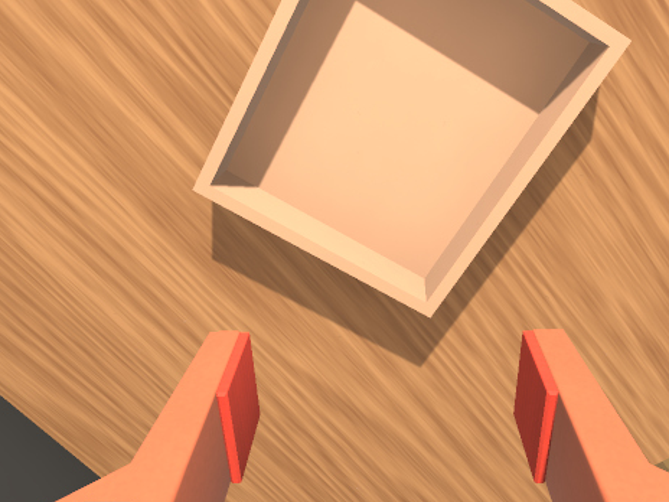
Which one is farther, camera-wise: the spot at pixel (286, 309) or the tray at pixel (402, 95)?
=> The spot at pixel (286, 309)
Distance from camera to the spot at pixel (400, 106): does it exceed 43 cm? (Y/N)
=> N
How far into the scene is the spot at pixel (426, 456), counting from the camera? Use cm.
=> 40.0 cm
Camera-to-spot at pixel (466, 333) range? Use cm.
=> 35.5 cm
When you look at this photo, can you tell me which of the two, the spot at pixel (271, 446) or the spot at pixel (136, 26), is positioned farther away from the camera that took it?
=> The spot at pixel (271, 446)
What's the 3D distance the spot at pixel (222, 139) to the tray at pixel (402, 95)? Use cm.
=> 9.8 cm
Kindly provide the distance between the spot at pixel (136, 26) and the spot at pixel (400, 106). Use cm.
=> 14.8 cm
